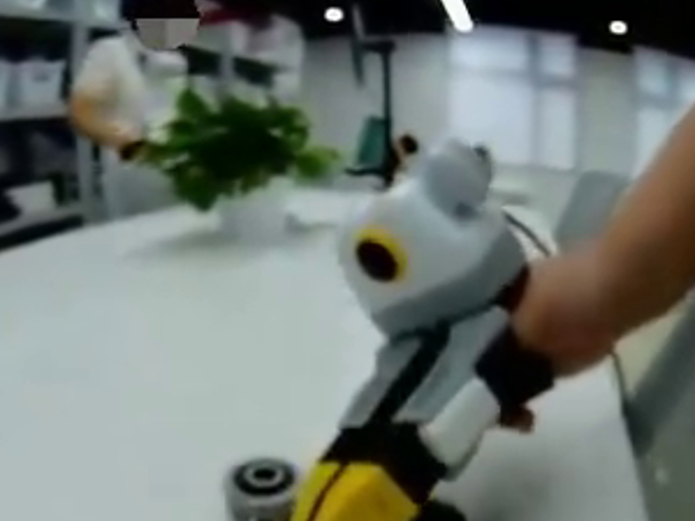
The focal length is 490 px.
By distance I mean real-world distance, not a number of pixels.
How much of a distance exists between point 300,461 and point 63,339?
0.32 m

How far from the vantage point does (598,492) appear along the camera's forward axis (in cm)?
25.0

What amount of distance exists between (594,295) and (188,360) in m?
0.33

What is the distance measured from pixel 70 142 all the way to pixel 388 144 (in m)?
2.05

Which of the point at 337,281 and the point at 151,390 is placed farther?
the point at 337,281

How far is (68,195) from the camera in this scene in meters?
2.58

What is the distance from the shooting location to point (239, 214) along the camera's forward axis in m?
0.92

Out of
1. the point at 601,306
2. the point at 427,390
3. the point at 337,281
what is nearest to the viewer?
the point at 427,390

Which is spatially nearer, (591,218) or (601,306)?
(601,306)

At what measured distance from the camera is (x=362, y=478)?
164 millimetres

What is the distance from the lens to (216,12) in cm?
379.0

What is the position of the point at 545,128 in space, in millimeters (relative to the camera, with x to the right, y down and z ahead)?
(2136, -1493, 4912)

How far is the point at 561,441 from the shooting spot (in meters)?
0.30

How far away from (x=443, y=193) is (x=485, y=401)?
9.5 centimetres

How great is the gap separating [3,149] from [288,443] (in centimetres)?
294.4

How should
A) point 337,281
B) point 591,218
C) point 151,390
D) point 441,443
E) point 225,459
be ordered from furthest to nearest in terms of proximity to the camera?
point 591,218, point 337,281, point 151,390, point 225,459, point 441,443

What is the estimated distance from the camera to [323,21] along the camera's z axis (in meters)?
5.33

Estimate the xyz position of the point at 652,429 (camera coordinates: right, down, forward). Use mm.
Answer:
(251, 118, 326)

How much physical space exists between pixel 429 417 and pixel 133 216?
1.53m

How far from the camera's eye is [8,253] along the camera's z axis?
0.94 meters

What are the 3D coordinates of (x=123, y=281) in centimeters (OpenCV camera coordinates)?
(-32.4, 2.2, 66.9)

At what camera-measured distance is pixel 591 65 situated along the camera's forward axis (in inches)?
181.53

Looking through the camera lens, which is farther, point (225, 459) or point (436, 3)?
point (436, 3)
